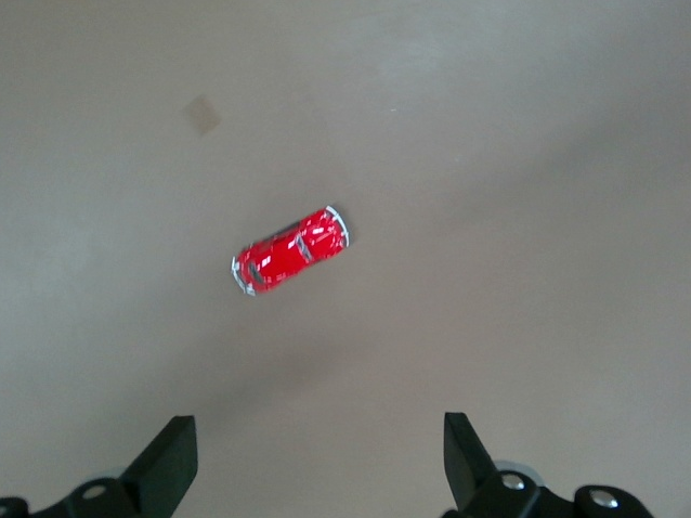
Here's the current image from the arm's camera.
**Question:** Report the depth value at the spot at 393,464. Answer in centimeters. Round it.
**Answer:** Roughly 49 cm.

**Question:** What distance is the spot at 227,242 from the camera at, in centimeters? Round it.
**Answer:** 41 cm.

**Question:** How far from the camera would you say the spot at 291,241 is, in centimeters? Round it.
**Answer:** The camera is 40 cm from the spot at 291,241.

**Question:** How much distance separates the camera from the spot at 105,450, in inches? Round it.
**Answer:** Roughly 18 in.

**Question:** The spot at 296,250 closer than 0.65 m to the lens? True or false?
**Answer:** True.

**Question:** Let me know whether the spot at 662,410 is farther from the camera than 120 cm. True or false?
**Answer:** False.

